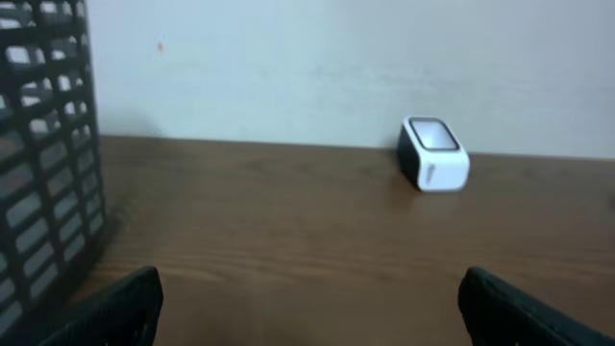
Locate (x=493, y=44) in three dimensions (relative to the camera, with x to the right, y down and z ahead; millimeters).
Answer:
(337, -237, 568)

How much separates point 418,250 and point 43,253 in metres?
0.37

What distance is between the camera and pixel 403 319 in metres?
0.30

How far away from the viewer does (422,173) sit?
490mm

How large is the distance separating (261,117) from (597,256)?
1.806ft

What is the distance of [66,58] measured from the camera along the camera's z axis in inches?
9.05

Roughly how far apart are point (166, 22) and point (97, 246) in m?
0.37

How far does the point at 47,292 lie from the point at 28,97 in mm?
151

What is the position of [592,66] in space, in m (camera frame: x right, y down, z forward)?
(0.553, -0.209, 0.606)

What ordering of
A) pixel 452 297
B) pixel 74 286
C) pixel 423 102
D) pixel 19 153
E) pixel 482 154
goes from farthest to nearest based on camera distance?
pixel 482 154
pixel 423 102
pixel 452 297
pixel 74 286
pixel 19 153

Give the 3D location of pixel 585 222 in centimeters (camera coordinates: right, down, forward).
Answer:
(42.3, 7.5, 47.4)

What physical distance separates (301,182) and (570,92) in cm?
58.5

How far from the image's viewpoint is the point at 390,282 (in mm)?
338

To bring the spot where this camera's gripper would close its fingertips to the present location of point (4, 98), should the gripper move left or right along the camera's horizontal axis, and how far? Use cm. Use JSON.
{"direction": "left", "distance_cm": 17.6}

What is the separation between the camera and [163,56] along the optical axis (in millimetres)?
532

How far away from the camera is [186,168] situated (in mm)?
506

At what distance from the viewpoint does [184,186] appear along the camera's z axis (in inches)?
18.15

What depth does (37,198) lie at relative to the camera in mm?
214

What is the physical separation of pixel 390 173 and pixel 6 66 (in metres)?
0.50

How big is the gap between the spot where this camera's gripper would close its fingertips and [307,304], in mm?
229

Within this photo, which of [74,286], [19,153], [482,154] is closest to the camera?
[19,153]

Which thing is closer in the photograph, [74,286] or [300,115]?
[74,286]

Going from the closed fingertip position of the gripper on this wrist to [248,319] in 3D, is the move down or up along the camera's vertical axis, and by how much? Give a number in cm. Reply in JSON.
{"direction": "down", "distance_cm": 10.0}

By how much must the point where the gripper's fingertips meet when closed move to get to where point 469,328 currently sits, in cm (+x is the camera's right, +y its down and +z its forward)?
(4.7, 1.1, -0.5)

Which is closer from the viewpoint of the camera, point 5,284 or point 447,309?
point 5,284

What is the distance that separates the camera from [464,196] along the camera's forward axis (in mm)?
509
